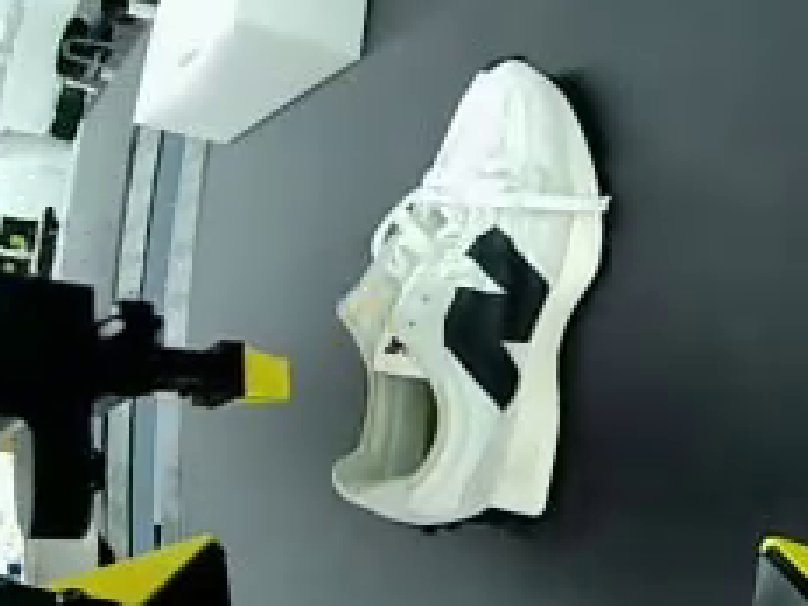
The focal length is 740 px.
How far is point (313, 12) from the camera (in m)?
0.660
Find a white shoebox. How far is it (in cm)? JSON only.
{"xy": [260, 15], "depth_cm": 62.2}
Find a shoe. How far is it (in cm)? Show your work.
Position in the image: (470, 288)
Edge pixels: (417, 522), (519, 60)
Apparent span = √((519 − 417)² + (522 − 60)²) = 473 px
True span ≈ 27.9 cm
Depth = focal length × true span / apparent span = 740 × 27.9 / 473 = 43.6 cm
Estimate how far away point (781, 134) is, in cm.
35.0
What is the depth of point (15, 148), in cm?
339.9
